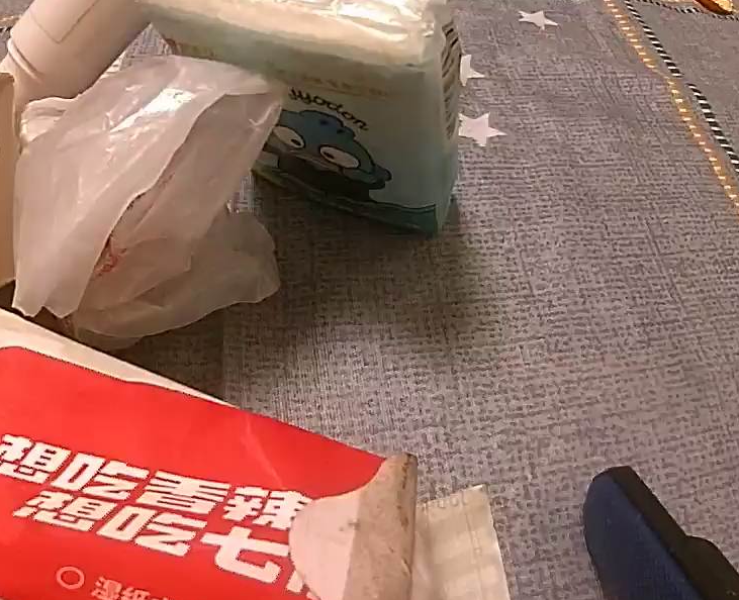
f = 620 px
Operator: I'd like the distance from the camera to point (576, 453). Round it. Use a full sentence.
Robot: From the lens, point (576, 453) is about 12 cm away.
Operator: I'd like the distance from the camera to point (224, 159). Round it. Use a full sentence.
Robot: From the lens, point (224, 159) is about 9 cm away.
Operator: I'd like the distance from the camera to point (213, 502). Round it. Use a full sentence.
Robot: From the lens, point (213, 502) is about 6 cm away.
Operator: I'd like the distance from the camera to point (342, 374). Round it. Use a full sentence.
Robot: From the lens, point (342, 374) is about 13 cm away.
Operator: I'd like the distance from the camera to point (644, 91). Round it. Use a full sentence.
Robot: From the lens, point (644, 91) is about 20 cm away.
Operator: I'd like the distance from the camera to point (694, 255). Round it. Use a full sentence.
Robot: From the lens, point (694, 255) is about 15 cm away.
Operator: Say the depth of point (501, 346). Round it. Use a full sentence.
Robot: Point (501, 346) sits 13 cm from the camera.
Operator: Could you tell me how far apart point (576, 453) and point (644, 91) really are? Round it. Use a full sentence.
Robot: The Euclidean distance from point (576, 453) to point (644, 91) measures 14 cm.
